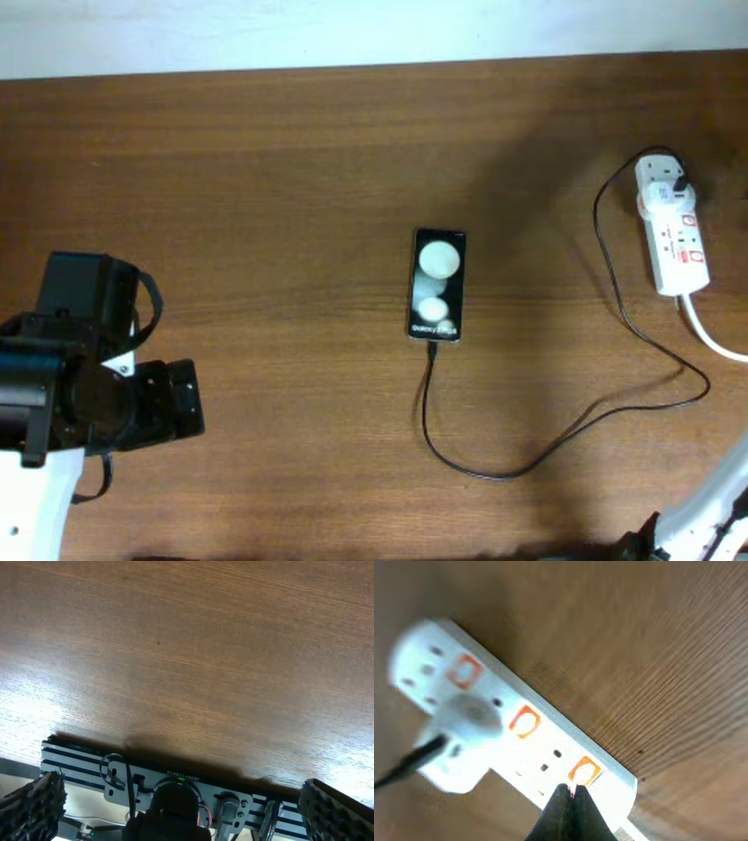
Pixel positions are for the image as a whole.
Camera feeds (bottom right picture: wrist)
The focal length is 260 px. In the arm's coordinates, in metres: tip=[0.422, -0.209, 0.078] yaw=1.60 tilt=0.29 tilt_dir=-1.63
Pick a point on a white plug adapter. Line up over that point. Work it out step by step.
White plug adapter: at (462, 715)
Spot straight below the gripper: (613, 699)
Offset right in the image ≈ -0.082 m
Offset up in the image ≈ 0.002 m
Image right, in the arm's axes = (cos(yaw), sin(yaw)) = (cos(1.60), sin(1.60)) = (-0.029, 1.000)
Image up, in the arm's axes = (-sin(yaw), cos(yaw)) = (-1.000, -0.029)
Move = offset right × image right + offset up × image up = -0.082 × (-0.029, 1.000) + 0.002 × (-1.000, -0.029) = (0.000, -0.082) m
Goal = tip + move = (0.422, -0.209) + (0.000, -0.082) = (0.422, -0.291) m
Length of the move = √(0.000² + (-0.082)²) = 0.082 m
Lined up to begin with (within 0.02 m)? 0.082 ≥ 0.02, so no
